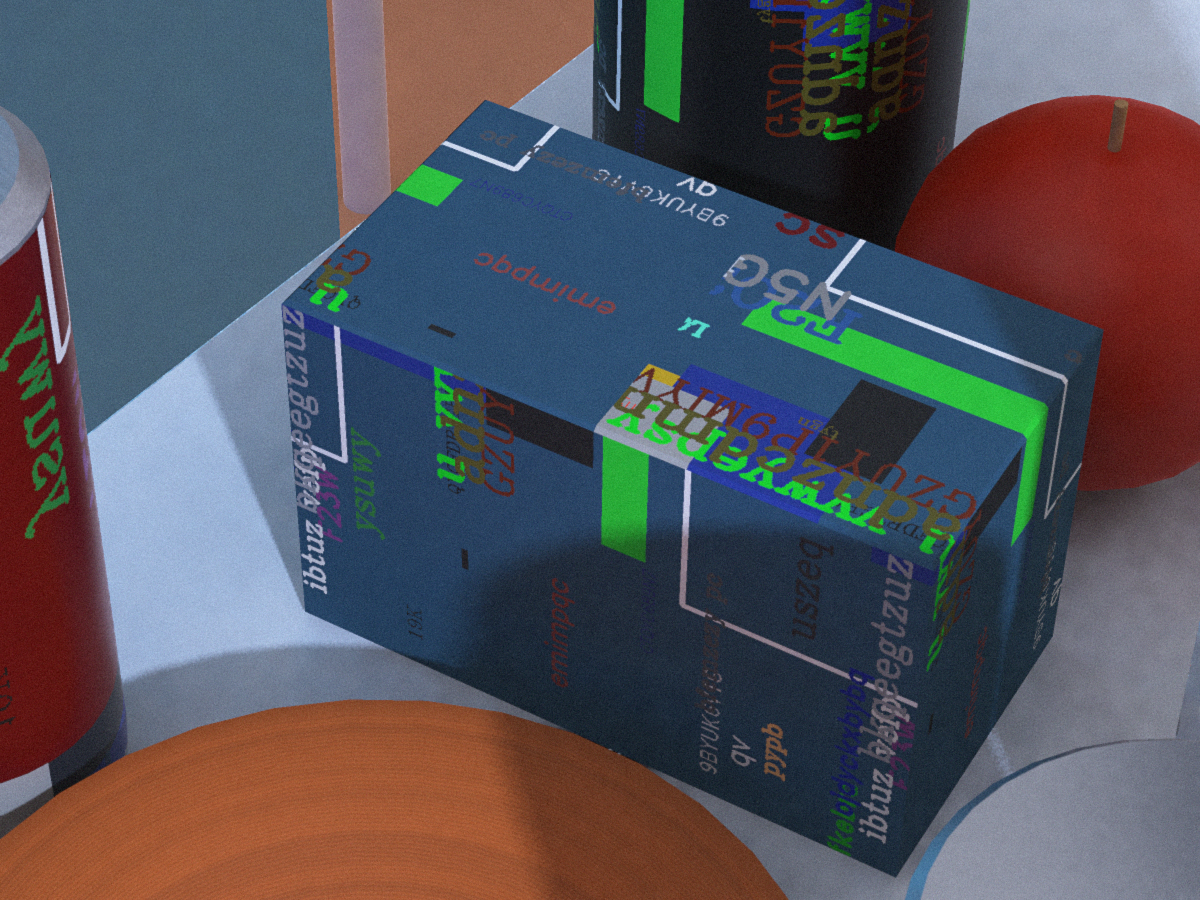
How much farther off is pixel (473, 38) than the box at (687, 474)?
144.1 cm.
How much farther off is pixel (278, 371) than pixel (582, 485)?
11.3 cm.
How much farther off is pixel (895, 73) than pixel (10, 429)?
12.0 cm.
For this image, determine the depth of pixel (472, 633).
55.6 cm.
Tell me the distance from the viewpoint to pixel (946, 472).
49.8 cm.
